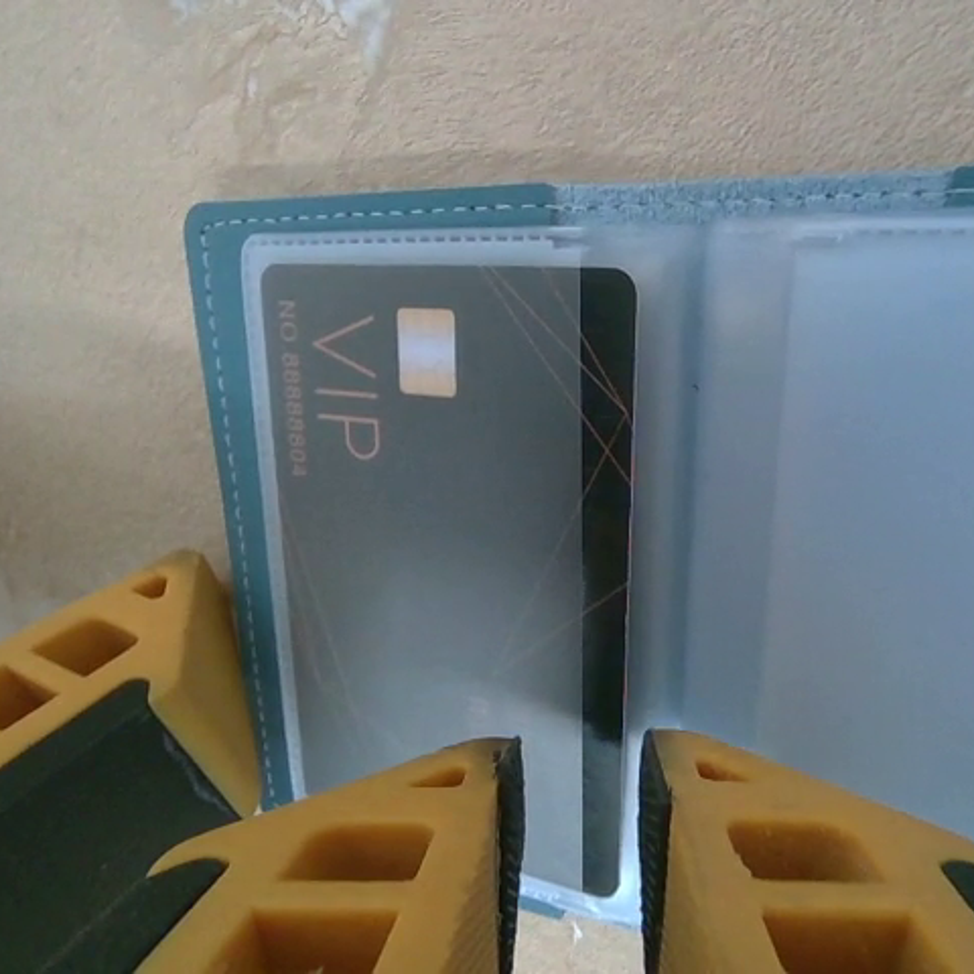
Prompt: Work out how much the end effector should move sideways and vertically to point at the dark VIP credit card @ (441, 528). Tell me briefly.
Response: Move the gripper 2 centimeters to the left and 2 centimeters up.

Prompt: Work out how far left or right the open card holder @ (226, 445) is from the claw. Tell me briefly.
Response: It comes to 5 centimeters to the left.

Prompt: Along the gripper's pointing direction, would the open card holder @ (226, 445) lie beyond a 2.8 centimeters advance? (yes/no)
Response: yes

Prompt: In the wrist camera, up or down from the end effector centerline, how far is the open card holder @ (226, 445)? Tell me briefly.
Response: Should be 2 centimeters up.

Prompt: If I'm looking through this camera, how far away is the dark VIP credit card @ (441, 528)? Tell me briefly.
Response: The camera is 11 centimeters from the dark VIP credit card @ (441, 528).

